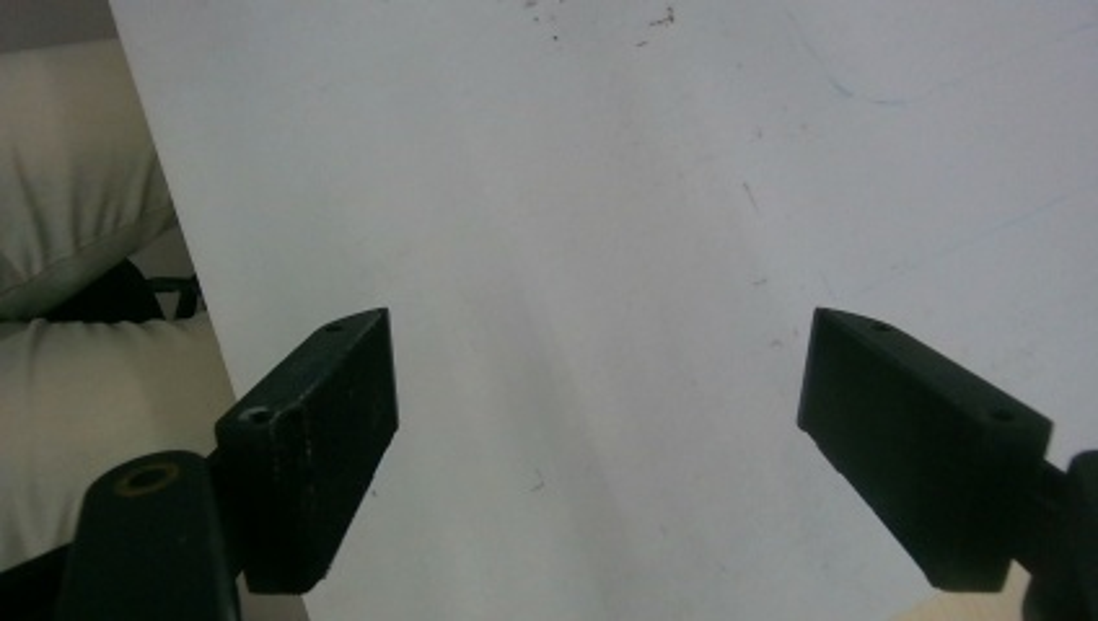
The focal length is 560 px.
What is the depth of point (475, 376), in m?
0.233
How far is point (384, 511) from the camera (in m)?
0.222
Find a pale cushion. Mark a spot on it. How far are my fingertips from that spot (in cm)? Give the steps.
Where the fingertips would meet: at (592, 342), depth ≈ 11.2 cm
Pale cushion: at (86, 200), depth ≈ 41.5 cm
Forward = object depth - fingertip depth = 41.5 - 11.2 = 30.3 cm
Right of the fingertips ≈ -35.2 cm
Down from the fingertips ≈ -8.8 cm
Straight-line distance = √(forward² + right² + down²) = √(30.3² + (-35.2)² + (-8.8)²) = 47.3 cm
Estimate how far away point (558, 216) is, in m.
0.248
